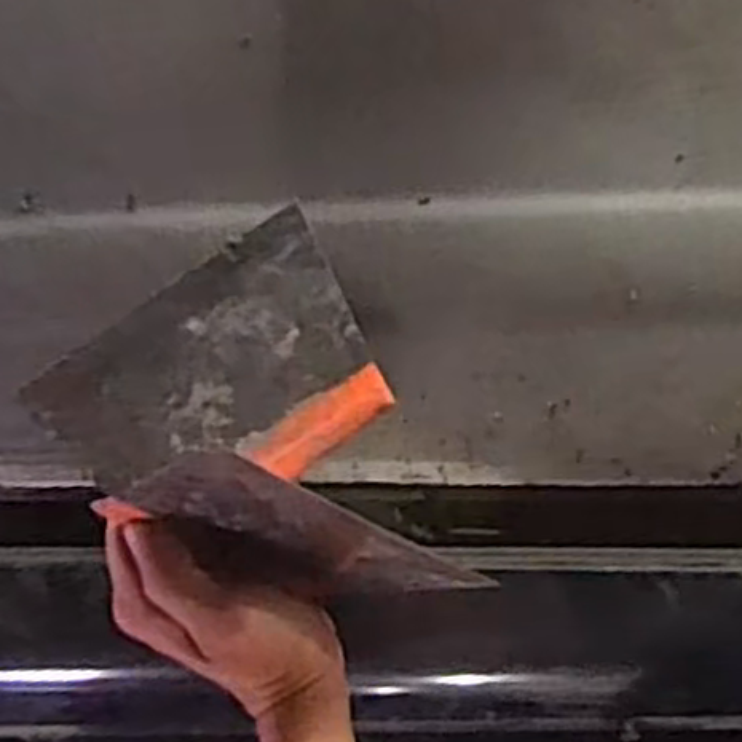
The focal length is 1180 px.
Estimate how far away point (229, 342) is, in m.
0.50
